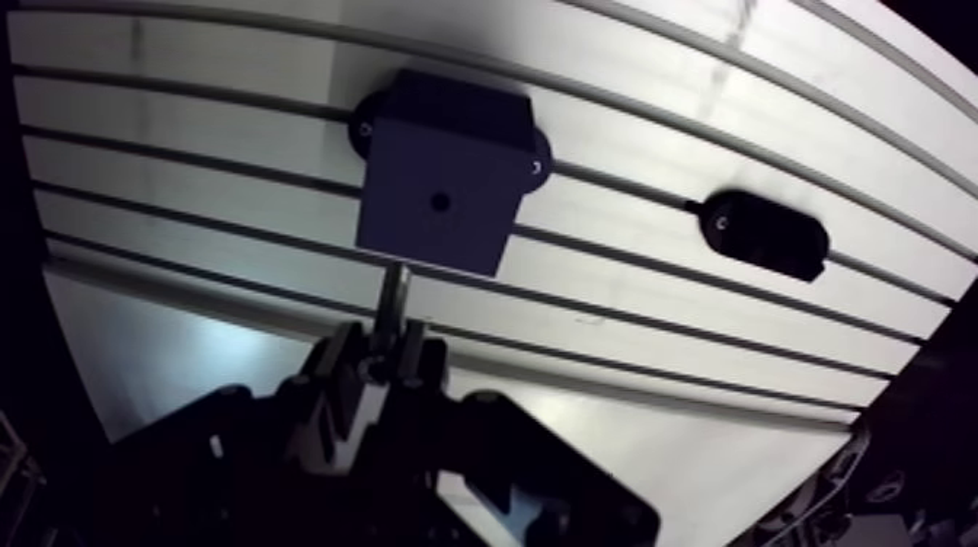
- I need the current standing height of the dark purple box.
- ~71 millimetres
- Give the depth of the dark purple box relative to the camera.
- ~250 millimetres
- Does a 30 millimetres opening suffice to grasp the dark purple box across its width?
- nope
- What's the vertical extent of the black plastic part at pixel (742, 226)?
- ~39 millimetres
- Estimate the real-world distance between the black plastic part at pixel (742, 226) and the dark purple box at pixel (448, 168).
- ~193 millimetres
